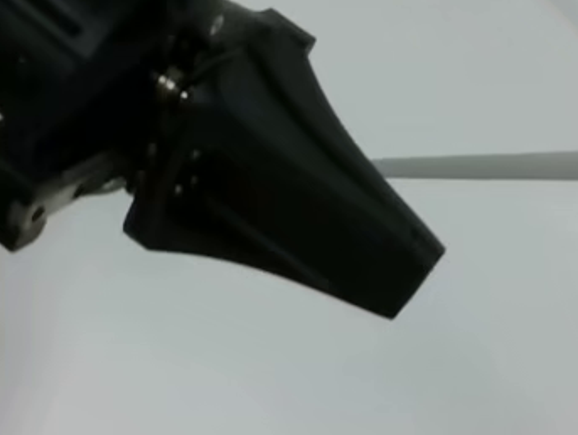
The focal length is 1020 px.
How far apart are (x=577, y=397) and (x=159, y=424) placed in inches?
9.92

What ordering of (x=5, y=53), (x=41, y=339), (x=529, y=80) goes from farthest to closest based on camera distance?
(x=529, y=80)
(x=41, y=339)
(x=5, y=53)

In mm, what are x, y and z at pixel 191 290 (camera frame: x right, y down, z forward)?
(-63, 47, 656)

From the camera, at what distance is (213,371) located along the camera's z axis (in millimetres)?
598

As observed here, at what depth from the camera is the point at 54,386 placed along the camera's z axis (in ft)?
1.876

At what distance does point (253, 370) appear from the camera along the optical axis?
60.2 cm

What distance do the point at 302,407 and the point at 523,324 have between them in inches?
6.81

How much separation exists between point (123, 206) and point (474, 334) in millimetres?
259

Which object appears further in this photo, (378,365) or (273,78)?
(378,365)

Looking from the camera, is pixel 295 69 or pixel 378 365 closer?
pixel 295 69

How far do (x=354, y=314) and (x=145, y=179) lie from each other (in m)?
0.384

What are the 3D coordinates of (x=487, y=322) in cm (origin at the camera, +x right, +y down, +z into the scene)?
(12.9, 6.9, 66.7)

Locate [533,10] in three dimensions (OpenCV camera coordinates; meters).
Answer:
(0.257, -0.217, 1.113)

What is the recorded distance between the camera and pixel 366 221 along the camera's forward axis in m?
0.282

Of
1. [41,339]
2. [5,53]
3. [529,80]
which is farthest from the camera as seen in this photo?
[529,80]

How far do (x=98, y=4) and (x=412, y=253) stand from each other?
0.350 feet

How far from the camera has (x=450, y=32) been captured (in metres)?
1.047

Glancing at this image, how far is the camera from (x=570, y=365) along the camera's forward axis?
642 mm

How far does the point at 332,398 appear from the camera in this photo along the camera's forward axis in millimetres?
592

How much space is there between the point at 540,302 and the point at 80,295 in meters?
0.304

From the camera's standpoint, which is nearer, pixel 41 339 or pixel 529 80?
pixel 41 339

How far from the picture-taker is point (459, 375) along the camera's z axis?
622 mm

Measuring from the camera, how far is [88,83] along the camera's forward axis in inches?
10.15
